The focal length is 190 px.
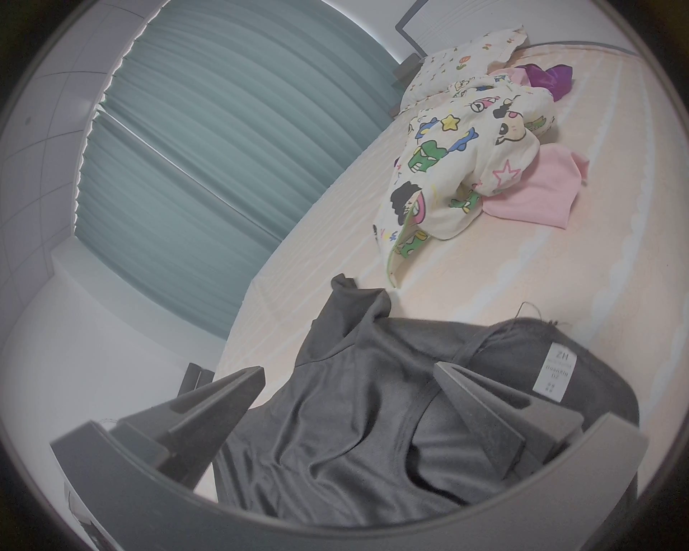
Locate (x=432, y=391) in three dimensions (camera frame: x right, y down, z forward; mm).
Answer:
(67, 87, 118)

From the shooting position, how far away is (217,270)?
5.382 ft

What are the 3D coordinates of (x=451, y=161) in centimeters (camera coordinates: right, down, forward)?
(9.7, -10.4, 13.8)

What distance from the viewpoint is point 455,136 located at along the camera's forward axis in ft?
0.48

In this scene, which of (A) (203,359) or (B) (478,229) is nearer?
(B) (478,229)

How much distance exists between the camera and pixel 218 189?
3.995ft

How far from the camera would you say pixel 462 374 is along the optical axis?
7.1 centimetres

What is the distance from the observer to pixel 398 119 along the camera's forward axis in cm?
80.7

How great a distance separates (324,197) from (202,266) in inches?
57.96

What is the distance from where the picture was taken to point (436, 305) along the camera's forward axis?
0.17 metres

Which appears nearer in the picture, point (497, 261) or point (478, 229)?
point (497, 261)

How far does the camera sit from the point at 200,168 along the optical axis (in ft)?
3.56

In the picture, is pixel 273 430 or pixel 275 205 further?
pixel 275 205

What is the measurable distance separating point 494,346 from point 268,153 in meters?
1.56

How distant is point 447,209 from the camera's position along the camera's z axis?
16.2 cm

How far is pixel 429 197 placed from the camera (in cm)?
15.6

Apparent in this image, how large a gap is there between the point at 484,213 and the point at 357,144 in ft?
4.61

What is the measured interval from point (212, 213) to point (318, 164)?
3.198 ft

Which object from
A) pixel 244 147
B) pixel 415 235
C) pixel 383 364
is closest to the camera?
pixel 383 364

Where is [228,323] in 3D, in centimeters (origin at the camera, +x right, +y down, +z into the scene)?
(-145.8, 59.7, 207.2)

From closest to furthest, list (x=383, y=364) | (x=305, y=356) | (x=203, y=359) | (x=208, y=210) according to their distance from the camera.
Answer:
(x=383, y=364), (x=305, y=356), (x=208, y=210), (x=203, y=359)

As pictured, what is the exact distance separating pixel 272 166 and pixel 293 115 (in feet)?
1.34

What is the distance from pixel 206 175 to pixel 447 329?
1.73 meters
